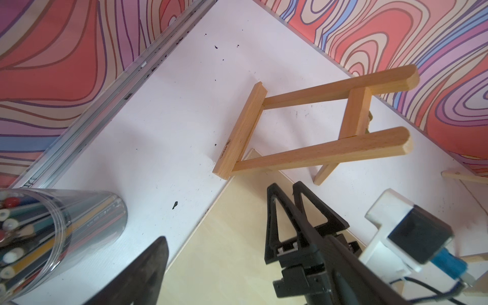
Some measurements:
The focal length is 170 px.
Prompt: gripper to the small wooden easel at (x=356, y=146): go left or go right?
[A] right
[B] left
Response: [A] right

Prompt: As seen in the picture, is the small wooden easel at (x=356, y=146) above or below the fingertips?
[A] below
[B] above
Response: [B] above

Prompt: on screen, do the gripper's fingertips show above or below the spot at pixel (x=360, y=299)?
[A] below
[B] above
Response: [B] above

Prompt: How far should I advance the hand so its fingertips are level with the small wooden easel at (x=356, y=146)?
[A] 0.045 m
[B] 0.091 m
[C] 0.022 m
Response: [B] 0.091 m

